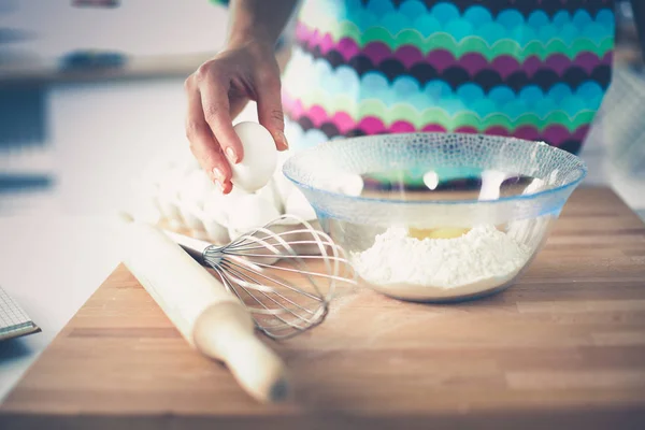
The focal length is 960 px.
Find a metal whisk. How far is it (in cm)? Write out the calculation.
Pixel: (277, 273)
Edges: (166, 232), (355, 282)
Apparent size = √((355 − 166)² + (282 − 232)²) = 196 px
Physical size ≈ 15.8 cm
Distance from the camera = focal length × physical size ÷ apparent size = 960 × 15.8 ÷ 196 = 77.4 cm
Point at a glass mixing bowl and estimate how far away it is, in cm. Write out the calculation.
Pixel: (438, 209)
Edges: (306, 198), (560, 211)
Apparent size = √((560 − 306)² + (211 − 198)²) = 254 px
Physical size ≈ 19.4 cm
Distance from the camera = focal length × physical size ÷ apparent size = 960 × 19.4 ÷ 254 = 73.3 cm
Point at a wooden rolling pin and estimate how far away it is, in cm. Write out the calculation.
Pixel: (201, 309)
Edges: (119, 216), (285, 397)
Apparent size = √((285 − 119)² + (397 − 216)²) = 246 px
Physical size ≈ 16.8 cm
Distance from the camera = focal length × physical size ÷ apparent size = 960 × 16.8 ÷ 246 = 65.6 cm
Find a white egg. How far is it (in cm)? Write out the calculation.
Pixel: (254, 157)
Edges: (252, 191), (256, 123)
Apparent size = √((256 − 252)² + (191 − 123)²) = 68 px
Physical size ≈ 5.5 cm
Distance from the camera = focal length × physical size ÷ apparent size = 960 × 5.5 ÷ 68 = 77.6 cm
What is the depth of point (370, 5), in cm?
96.9
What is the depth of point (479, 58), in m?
0.970
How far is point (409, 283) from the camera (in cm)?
71.4
